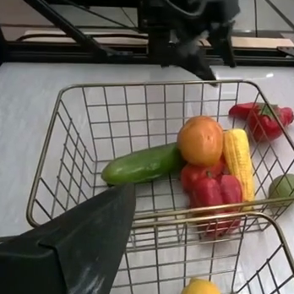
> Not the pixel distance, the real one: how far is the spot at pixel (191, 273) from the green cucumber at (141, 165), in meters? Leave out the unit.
0.157
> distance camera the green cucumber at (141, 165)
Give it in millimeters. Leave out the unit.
397
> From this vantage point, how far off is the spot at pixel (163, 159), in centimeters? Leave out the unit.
40.4
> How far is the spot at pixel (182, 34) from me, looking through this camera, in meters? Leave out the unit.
0.406
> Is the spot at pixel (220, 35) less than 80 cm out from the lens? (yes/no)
yes
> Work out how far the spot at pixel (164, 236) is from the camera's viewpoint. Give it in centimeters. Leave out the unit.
35.7
